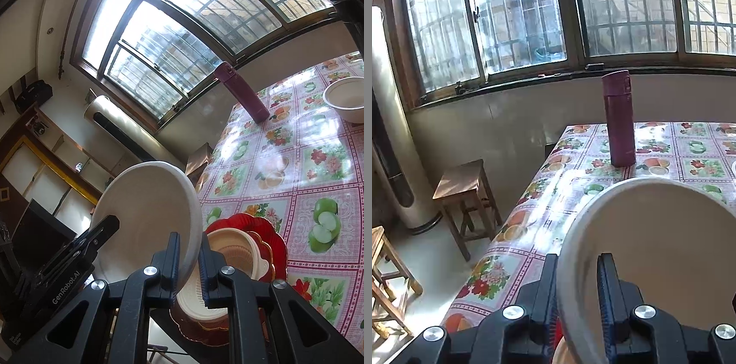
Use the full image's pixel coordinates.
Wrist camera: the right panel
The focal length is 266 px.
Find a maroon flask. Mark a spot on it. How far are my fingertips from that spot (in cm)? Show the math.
Where the fingertips would meet: pixel (577, 261), depth ≈ 13.1 cm
Maroon flask: pixel (619, 116), depth ≈ 56.2 cm
Forward = object depth - fingertip depth = 56.2 - 13.1 = 43.1 cm
Right of the fingertips ≈ 9.2 cm
Down from the fingertips ≈ -20.2 cm
Total distance = sqrt(forward^2 + right^2 + down^2) = sqrt(43.1^2 + 9.2^2 + (-20.2)^2) = 48.5 cm
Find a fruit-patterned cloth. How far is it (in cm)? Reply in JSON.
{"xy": [702, 167], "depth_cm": 56.5}
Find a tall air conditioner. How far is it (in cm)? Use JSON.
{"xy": [375, 112], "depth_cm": 131.3}
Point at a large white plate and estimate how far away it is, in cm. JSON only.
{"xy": [672, 249], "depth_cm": 14.9}
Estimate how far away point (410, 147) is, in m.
1.62
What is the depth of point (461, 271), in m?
1.42
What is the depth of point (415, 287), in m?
1.24
